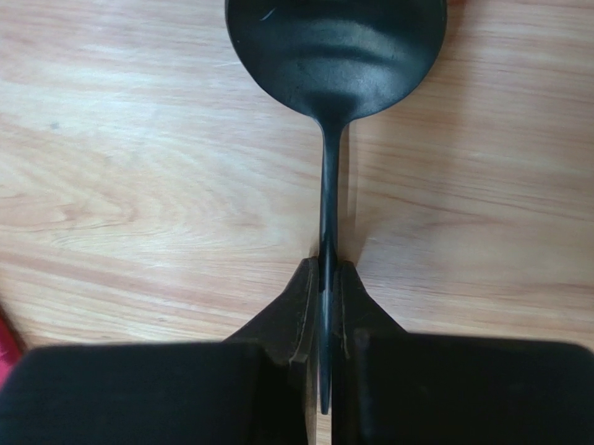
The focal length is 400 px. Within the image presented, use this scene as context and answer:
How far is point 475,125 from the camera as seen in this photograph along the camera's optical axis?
4.29 inches

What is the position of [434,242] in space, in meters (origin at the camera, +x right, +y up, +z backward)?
(0.048, -0.007, -0.135)

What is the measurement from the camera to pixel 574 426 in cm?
2.8

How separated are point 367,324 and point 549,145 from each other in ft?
0.246

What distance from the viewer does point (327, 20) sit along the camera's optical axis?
9.9cm

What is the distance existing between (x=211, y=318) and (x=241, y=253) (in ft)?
0.150

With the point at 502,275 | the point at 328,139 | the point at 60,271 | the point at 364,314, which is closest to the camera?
the point at 364,314

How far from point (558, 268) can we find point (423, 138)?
6.7cm

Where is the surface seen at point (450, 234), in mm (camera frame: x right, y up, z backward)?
(52, -4, -132)

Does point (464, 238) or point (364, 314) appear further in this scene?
point (464, 238)

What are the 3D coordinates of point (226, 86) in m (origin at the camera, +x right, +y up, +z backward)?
(-0.021, 0.040, -0.120)

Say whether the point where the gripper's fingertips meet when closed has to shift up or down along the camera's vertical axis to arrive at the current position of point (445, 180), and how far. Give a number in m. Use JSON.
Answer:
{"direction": "up", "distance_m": 0.030}

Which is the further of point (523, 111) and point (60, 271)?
point (60, 271)

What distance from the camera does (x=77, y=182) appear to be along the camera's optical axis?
0.509 feet

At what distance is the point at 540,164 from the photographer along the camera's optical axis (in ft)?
0.364

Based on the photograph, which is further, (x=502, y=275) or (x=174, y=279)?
(x=174, y=279)

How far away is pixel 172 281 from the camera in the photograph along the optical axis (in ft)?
0.578

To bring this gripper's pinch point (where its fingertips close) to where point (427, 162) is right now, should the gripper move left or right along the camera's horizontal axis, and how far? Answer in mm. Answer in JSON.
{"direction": "right", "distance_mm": 30}

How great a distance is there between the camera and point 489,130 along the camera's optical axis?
4.28 inches

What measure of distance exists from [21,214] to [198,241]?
0.254 ft

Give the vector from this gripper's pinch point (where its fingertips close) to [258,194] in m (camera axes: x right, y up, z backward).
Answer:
(-0.023, 0.026, 0.010)

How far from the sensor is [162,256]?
0.553 feet

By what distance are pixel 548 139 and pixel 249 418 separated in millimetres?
110

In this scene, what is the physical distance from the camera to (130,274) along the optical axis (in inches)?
7.06

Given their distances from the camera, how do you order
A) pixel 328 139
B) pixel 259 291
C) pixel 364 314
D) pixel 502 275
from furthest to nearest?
pixel 259 291 → pixel 502 275 → pixel 328 139 → pixel 364 314

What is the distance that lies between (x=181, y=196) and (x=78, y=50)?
55 mm

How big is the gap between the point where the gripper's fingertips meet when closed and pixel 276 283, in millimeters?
24
